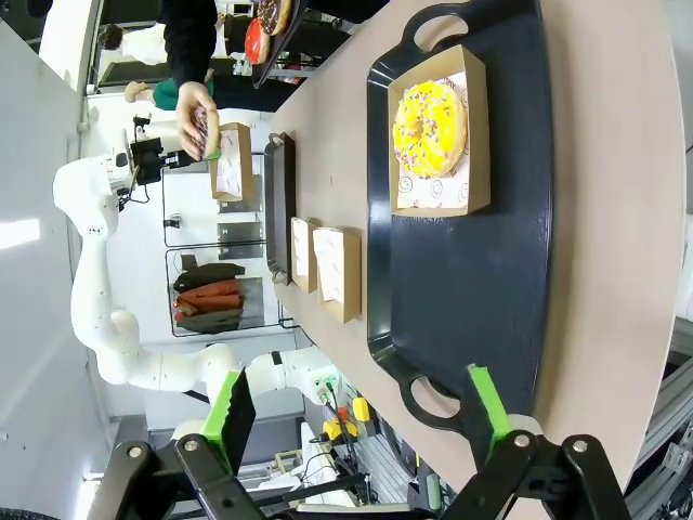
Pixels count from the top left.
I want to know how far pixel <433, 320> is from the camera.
About 0.416 m.
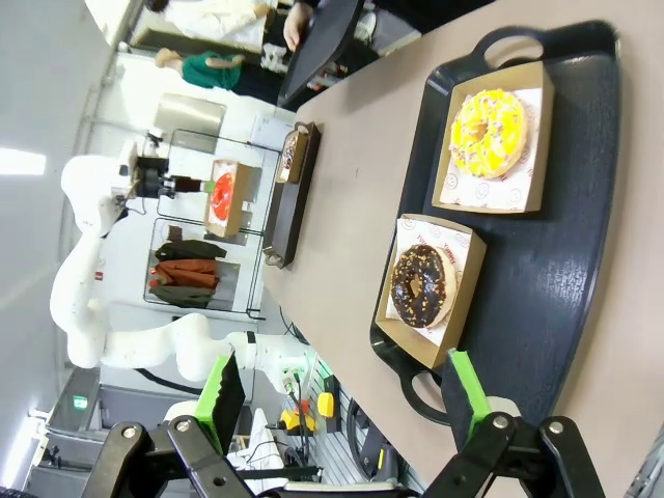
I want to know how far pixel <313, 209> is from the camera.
About 0.875 m.
